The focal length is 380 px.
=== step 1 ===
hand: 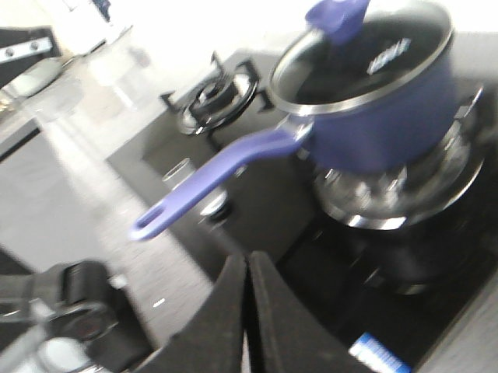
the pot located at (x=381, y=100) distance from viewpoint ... 0.302 m
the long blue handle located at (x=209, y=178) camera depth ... 0.320 m
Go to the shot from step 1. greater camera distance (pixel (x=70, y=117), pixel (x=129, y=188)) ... pixel (x=70, y=117)
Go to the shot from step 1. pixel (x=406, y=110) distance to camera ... 0.315 m
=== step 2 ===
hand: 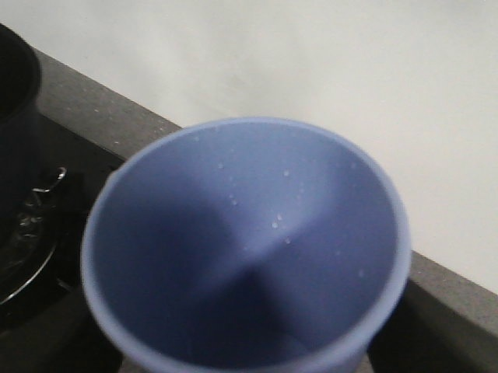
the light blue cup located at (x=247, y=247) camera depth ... 0.137 m
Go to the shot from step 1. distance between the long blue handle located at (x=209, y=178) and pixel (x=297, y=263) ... 0.151 m
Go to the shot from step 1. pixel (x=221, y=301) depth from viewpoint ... 0.079 m
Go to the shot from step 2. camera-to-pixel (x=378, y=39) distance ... 0.361 m
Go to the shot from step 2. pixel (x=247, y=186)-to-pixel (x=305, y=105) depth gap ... 0.301 m
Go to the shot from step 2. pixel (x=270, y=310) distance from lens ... 0.145 m
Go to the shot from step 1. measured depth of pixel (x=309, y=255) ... 0.406 m
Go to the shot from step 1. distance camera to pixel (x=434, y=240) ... 0.353 m
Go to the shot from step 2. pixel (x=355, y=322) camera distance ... 0.101 m
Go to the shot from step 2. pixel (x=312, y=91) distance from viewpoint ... 0.413 m
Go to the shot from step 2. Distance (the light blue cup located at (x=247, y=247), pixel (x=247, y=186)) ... 0.026 m
